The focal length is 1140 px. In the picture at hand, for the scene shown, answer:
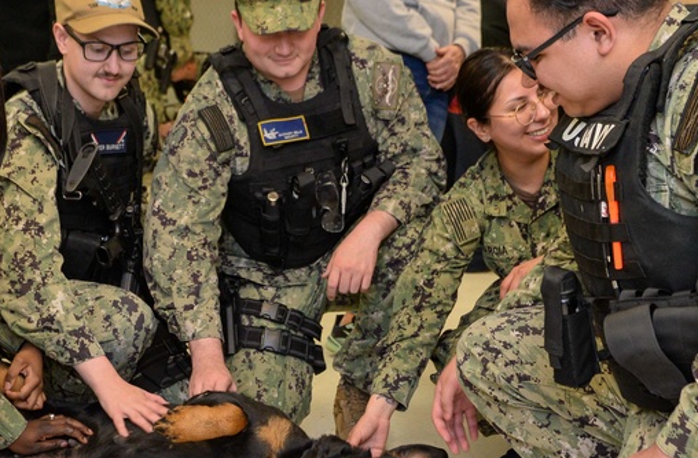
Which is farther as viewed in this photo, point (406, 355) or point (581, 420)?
point (406, 355)

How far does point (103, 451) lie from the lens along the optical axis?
2.92 meters

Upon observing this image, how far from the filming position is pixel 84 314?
313cm

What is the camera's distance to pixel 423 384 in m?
4.48

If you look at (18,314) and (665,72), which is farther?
(18,314)

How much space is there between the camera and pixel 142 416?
9.62 ft

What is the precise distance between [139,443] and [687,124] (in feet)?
5.27

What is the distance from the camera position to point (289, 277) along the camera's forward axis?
3592 millimetres

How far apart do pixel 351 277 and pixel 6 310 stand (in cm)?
99

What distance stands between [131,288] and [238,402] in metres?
0.71

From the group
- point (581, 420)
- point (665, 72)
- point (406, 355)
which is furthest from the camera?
point (406, 355)

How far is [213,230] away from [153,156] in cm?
49

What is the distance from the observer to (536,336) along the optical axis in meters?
2.74

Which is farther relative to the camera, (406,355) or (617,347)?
(406,355)

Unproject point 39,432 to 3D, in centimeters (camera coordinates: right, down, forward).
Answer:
(-82, 54, 296)

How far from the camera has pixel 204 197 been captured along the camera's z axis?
3.37 m

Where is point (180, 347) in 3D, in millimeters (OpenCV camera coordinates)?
(-519, 364, 3478)

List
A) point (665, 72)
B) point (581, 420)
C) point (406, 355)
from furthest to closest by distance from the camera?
point (406, 355) > point (581, 420) > point (665, 72)

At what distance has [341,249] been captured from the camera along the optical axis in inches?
134

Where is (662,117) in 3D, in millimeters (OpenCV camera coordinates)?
(569, -201, 2122)

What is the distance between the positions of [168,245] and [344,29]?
1.25 metres

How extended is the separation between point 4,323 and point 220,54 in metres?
1.05

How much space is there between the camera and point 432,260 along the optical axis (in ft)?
10.9
